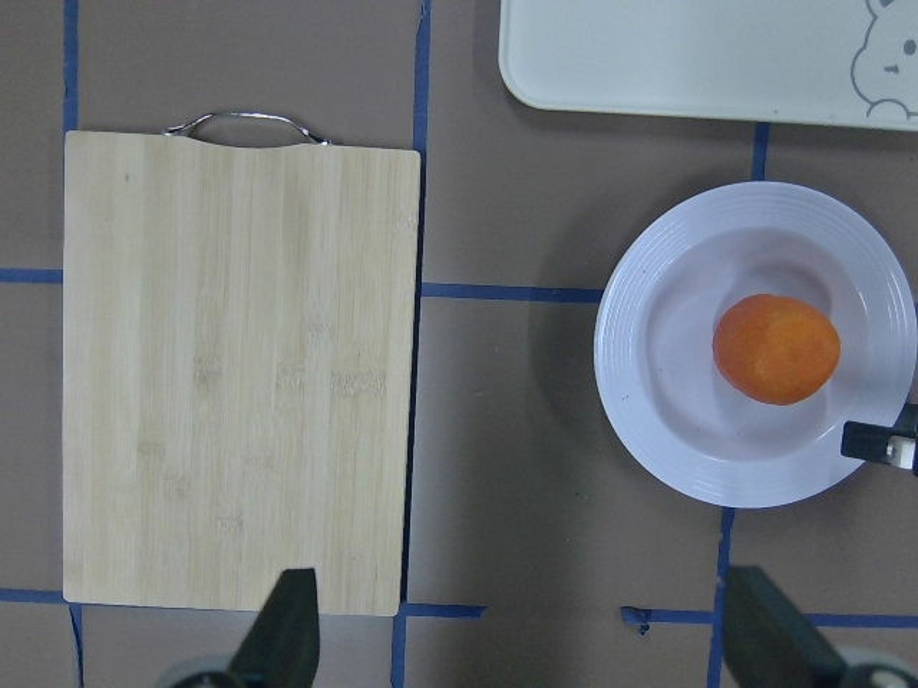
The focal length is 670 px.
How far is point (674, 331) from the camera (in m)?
0.472
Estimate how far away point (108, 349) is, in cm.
45.8
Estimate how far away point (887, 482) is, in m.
0.495
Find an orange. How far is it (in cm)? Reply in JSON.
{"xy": [776, 344], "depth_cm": 41.0}
